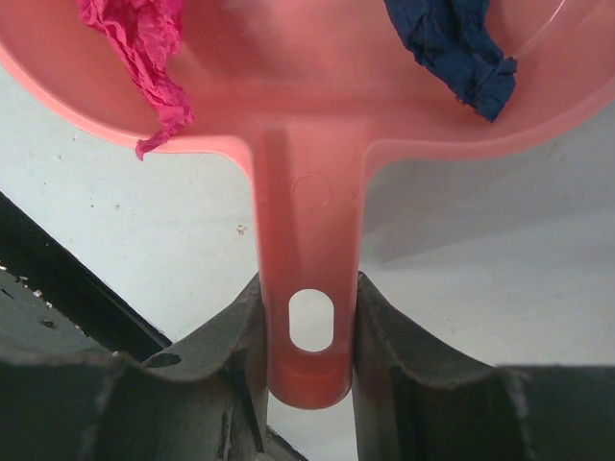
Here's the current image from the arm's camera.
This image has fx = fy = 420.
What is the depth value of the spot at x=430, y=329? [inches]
7.0 inches
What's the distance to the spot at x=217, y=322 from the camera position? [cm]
9.6 centimeters
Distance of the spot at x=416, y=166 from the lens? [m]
0.129 meters
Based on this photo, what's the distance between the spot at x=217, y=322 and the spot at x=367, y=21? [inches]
3.2 inches
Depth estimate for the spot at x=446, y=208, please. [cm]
13.7 centimeters
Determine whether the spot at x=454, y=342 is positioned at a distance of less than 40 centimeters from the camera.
yes
